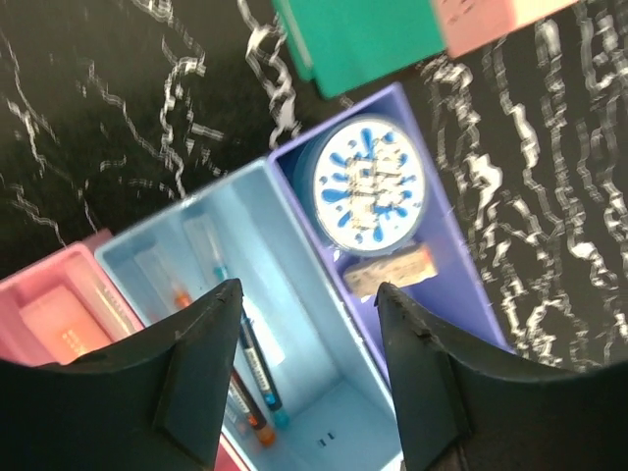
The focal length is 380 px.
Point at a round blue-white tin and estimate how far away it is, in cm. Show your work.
Pixel: (360, 183)
Edges: (332, 129), (398, 247)
Apparent size = √((398 - 332)² + (247 - 129)²) = 135 px
Real size ≈ 6.4 cm
Depth = focal length × real size / apparent size = 380 × 6.4 / 135 = 18.0 cm
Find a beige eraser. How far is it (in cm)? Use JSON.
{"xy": [408, 265], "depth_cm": 22.7}
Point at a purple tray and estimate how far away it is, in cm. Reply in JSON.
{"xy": [454, 294], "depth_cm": 23.5}
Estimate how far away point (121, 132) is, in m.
0.200
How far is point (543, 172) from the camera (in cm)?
32.1
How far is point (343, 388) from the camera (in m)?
0.253
